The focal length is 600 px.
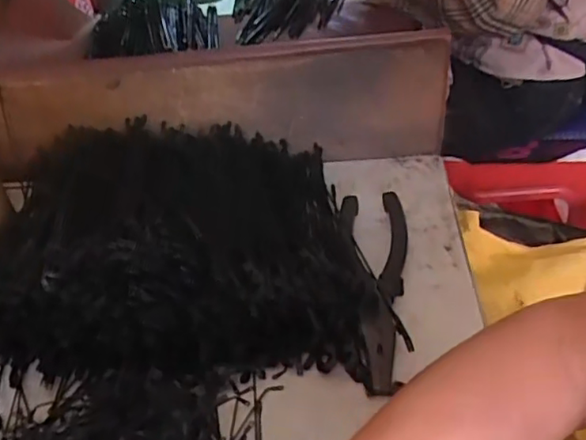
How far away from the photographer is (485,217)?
0.857m

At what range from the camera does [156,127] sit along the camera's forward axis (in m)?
0.564

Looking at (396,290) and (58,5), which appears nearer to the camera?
(396,290)

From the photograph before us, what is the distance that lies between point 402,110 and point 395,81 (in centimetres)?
3.1

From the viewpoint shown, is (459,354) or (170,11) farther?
(170,11)

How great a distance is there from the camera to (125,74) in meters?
0.538

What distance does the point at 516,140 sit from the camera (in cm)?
92.3

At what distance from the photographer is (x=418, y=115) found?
54.3 cm

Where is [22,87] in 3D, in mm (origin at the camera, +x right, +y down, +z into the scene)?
(-248, -122, 542)

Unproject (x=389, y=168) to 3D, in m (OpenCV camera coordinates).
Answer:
(0.090, -0.048, 0.561)

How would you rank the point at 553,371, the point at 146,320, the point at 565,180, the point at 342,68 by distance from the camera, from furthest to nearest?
the point at 565,180 → the point at 342,68 → the point at 146,320 → the point at 553,371

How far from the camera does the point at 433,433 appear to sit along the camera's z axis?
277 millimetres

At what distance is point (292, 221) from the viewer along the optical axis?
0.483m

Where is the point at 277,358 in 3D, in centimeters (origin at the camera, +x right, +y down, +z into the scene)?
(-1.1, 9.4, 41.0)

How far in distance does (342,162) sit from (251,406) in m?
0.268

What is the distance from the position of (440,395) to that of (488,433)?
0.027m

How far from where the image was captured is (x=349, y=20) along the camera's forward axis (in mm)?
840

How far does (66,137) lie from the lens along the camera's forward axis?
22.35 inches

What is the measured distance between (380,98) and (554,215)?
2.179 ft

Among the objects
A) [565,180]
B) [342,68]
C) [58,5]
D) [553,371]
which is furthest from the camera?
[565,180]

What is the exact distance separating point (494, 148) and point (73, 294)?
28.38 inches

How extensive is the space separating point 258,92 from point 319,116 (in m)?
0.060
